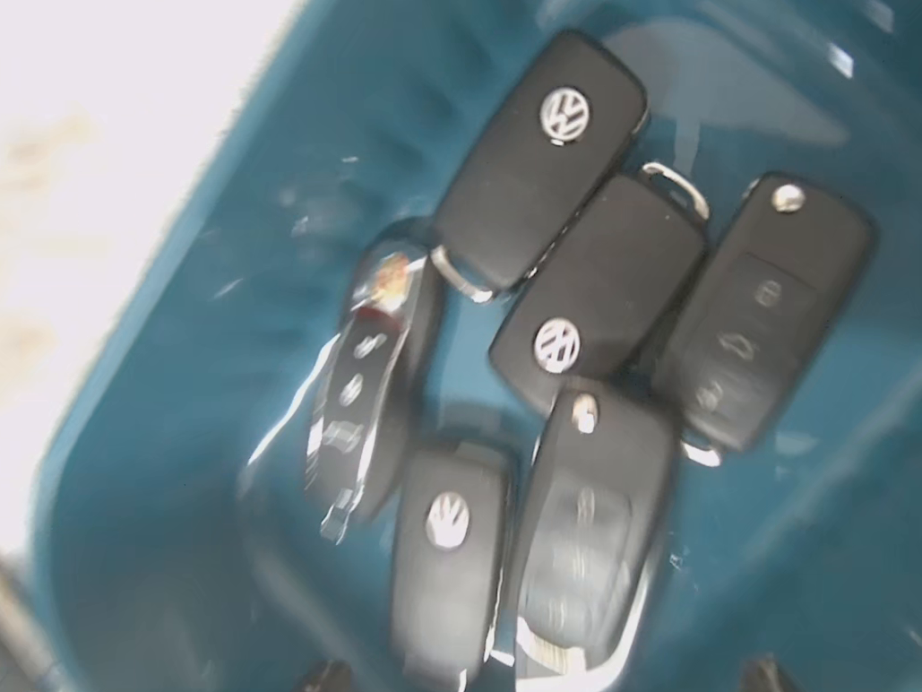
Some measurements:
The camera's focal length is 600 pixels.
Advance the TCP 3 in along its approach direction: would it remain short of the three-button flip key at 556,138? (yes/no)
Yes
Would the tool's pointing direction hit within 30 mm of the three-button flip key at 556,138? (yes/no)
No
